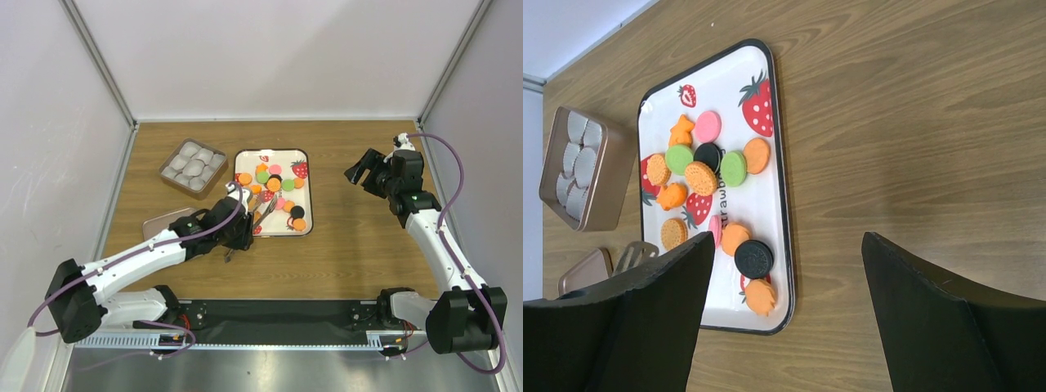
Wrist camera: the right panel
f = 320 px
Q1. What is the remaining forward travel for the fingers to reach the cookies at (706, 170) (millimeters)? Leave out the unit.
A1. 200

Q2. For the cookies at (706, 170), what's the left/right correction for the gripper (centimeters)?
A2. left: 10.2

